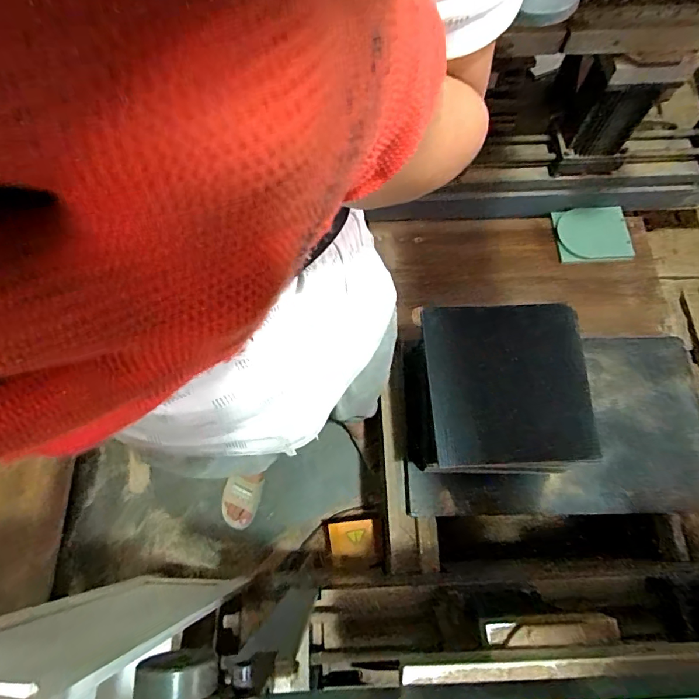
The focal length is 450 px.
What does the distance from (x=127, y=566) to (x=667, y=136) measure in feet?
5.666

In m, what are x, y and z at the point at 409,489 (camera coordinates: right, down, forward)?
(0.125, 0.292, 0.949)

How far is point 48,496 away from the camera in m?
1.145

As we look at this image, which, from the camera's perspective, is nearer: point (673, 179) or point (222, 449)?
point (222, 449)

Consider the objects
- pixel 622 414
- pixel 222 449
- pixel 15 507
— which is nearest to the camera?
pixel 222 449

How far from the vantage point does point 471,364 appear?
2.725 ft

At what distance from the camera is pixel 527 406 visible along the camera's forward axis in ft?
2.671

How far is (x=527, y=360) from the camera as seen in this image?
0.851 metres

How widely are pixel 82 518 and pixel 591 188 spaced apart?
1.621m

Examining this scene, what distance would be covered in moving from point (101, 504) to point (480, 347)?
1.099 metres

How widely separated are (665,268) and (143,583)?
1620 millimetres

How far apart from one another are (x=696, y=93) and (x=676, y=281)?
530mm

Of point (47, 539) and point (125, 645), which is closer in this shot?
point (125, 645)

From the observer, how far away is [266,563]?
45.96 inches

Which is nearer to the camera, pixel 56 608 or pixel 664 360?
pixel 56 608

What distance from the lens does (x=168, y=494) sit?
122.6cm

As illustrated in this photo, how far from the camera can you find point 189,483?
49.31 inches

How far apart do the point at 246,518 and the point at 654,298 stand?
1148mm

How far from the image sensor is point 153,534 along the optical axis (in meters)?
1.197

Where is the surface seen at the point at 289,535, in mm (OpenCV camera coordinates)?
(-158, 494, 1203)

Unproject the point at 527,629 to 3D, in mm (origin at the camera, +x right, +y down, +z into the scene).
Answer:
(195, 307, 498)

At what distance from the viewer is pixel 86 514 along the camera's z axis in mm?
1228

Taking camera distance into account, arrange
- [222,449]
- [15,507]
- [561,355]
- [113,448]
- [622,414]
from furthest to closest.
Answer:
[113,448]
[15,507]
[622,414]
[561,355]
[222,449]
